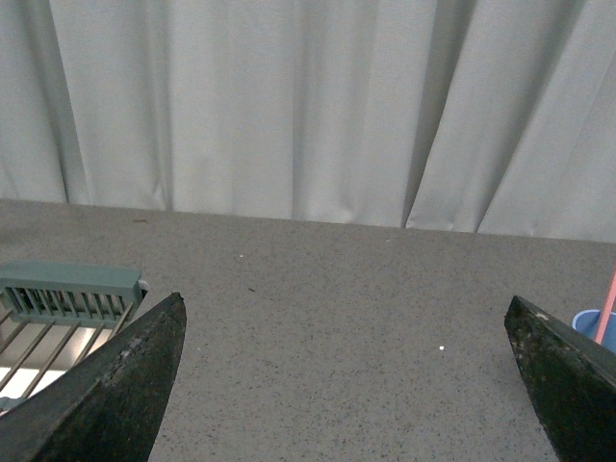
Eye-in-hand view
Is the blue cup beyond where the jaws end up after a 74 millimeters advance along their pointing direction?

Yes.

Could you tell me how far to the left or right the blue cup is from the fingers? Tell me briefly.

Just about 243 millimeters right.

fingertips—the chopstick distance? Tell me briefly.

343 millimeters.

